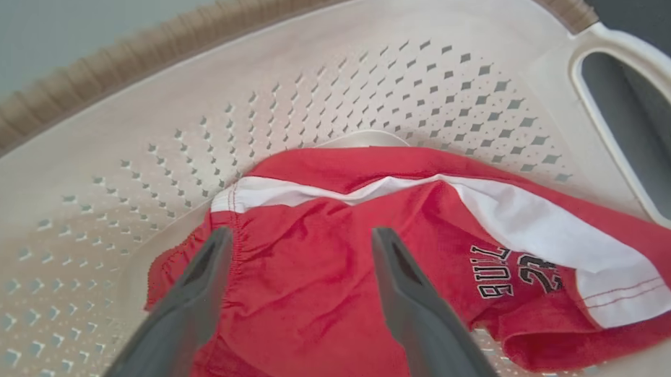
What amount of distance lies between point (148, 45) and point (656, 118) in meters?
0.437

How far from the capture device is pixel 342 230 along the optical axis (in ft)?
0.703

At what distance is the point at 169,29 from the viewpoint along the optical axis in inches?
4.67

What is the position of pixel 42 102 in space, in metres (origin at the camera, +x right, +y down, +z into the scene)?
(-0.091, -0.027, 0.102)

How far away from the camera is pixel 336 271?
0.209 metres

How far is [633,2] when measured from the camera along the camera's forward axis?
325mm

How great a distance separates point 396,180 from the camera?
0.731 ft

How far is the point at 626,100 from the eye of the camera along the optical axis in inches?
14.82

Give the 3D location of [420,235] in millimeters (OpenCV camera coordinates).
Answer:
(53, 30, 222)

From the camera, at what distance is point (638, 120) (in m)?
0.372

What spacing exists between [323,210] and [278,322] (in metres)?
0.072

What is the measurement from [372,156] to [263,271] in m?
0.096

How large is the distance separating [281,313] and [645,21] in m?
0.387

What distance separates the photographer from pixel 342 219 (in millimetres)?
215

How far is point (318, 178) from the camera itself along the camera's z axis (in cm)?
21.4

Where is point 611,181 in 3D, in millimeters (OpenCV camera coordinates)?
(152, -3, 205)

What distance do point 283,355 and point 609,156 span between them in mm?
211
